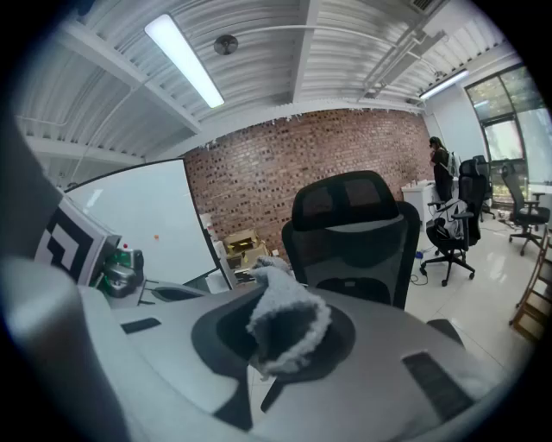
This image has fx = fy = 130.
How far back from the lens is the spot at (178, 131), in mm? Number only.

1784

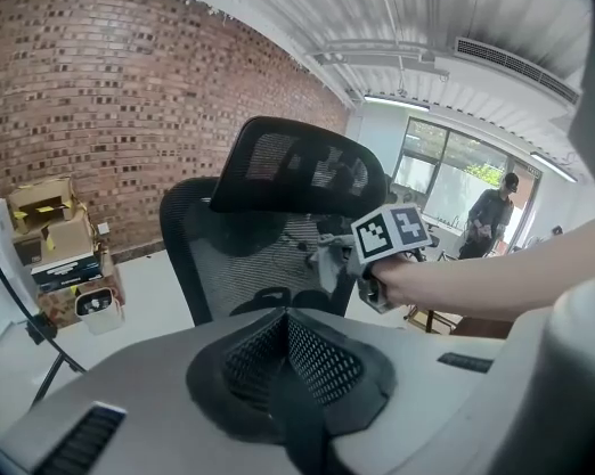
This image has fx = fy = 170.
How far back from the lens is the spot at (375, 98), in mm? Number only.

2009

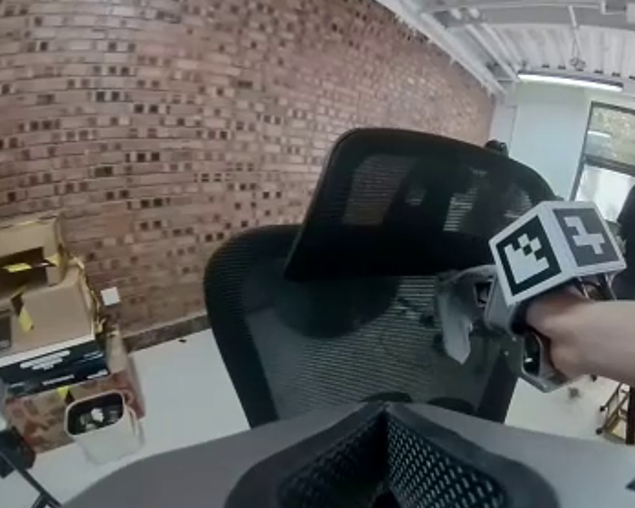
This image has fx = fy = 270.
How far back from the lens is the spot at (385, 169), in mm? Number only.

197

